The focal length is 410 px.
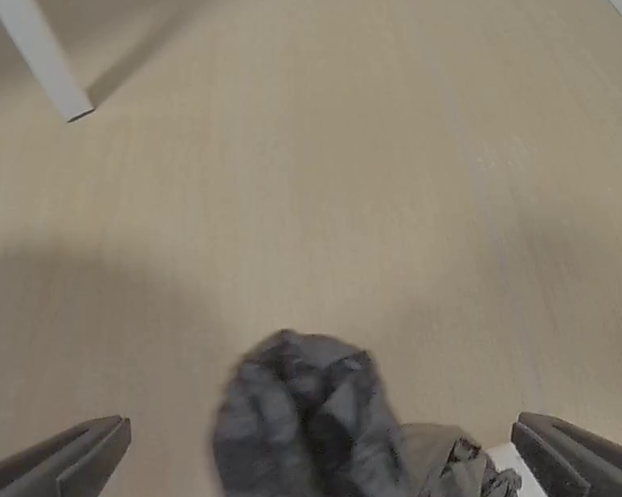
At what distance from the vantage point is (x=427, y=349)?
9.12 inches

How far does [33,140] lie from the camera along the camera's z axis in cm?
31.5

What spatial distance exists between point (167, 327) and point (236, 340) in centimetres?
4.4

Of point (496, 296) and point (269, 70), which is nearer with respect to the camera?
point (496, 296)

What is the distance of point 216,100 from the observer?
0.321 metres

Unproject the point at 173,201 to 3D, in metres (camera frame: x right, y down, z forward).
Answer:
(-0.096, -0.032, 0.281)

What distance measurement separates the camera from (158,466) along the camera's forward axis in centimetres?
20.9

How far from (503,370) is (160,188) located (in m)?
0.255

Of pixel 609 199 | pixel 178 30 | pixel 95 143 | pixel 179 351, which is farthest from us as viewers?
pixel 178 30

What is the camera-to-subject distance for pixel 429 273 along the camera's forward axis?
0.252 metres

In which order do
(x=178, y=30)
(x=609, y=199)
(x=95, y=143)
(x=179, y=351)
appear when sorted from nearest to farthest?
(x=179, y=351), (x=609, y=199), (x=95, y=143), (x=178, y=30)

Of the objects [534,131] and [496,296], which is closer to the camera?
[496,296]

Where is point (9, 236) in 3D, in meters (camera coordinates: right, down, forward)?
(-0.229, -0.006, 0.275)

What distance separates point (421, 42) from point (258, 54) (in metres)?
0.149

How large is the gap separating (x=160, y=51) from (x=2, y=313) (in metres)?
0.264

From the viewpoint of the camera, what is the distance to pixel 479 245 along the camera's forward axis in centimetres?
25.8

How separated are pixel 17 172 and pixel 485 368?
14.87 inches

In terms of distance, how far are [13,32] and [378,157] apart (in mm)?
284

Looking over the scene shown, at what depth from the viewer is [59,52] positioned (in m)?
0.268

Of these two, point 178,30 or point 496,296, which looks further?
point 178,30

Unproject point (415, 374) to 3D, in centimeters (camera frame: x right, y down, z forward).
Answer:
(5.8, 7.1, 22.6)

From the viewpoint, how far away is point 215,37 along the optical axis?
359 millimetres

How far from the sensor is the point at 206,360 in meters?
0.234
